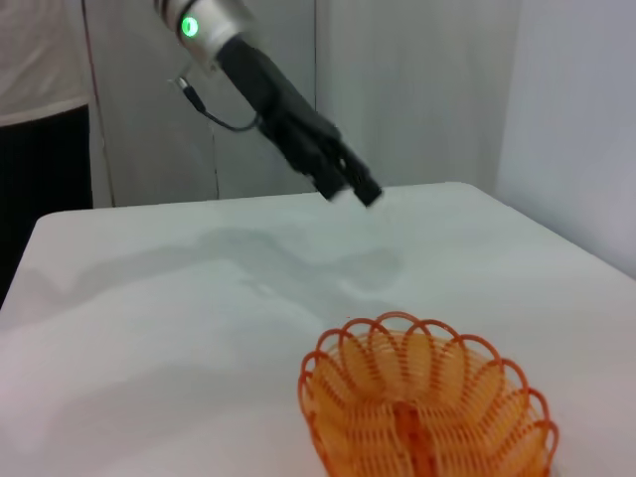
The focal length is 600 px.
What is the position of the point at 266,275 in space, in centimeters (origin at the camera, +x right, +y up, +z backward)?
(-6.1, -3.8, -63.3)

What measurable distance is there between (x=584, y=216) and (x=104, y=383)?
57.9 centimetres

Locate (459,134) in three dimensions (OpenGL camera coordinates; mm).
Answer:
(233, 182, -1044)

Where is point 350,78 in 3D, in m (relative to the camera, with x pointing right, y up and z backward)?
(0.063, 0.400, -1.488)

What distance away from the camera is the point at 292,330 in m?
0.54

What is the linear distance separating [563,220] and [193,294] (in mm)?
486

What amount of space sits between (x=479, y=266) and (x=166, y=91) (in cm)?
120.6

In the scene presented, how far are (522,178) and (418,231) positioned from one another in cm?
19.9

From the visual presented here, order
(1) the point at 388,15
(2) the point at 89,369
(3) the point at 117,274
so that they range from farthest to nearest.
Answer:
(1) the point at 388,15
(3) the point at 117,274
(2) the point at 89,369

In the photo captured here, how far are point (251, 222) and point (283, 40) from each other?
41.15 inches

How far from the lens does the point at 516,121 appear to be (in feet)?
2.82

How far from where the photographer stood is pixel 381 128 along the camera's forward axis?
135.0 centimetres

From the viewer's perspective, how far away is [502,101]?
0.92 metres

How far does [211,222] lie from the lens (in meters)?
0.76

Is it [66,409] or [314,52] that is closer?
[66,409]

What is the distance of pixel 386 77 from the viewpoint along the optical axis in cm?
129.9

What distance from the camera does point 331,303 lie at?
0.58 meters

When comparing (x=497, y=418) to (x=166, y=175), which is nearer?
(x=497, y=418)

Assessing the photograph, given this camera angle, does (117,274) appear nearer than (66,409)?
No

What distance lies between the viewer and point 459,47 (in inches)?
40.09

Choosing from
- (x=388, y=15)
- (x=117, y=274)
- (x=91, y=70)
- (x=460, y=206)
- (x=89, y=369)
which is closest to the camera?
(x=89, y=369)

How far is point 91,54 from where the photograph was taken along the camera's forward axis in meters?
1.56

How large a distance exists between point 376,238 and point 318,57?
42.23 inches
